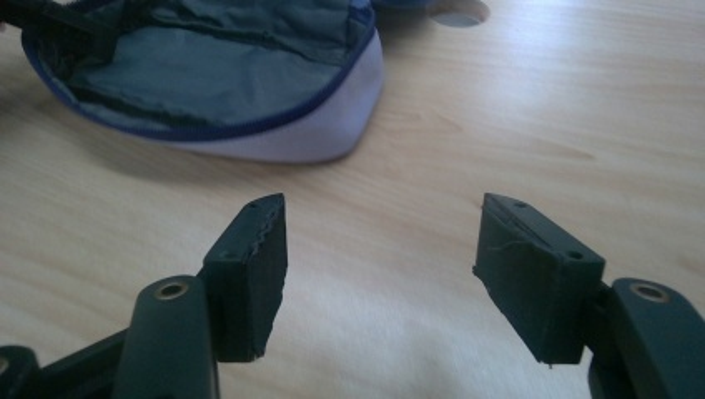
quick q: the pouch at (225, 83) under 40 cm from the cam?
Yes
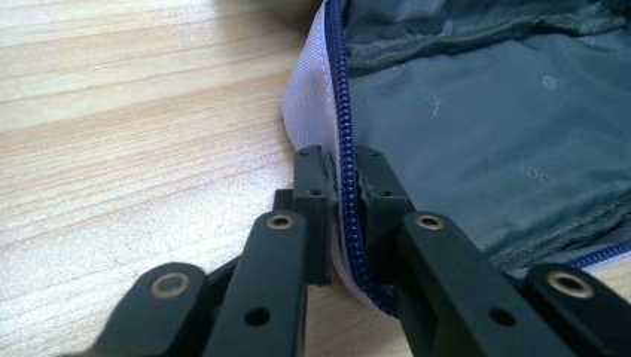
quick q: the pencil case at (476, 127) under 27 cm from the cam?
Yes
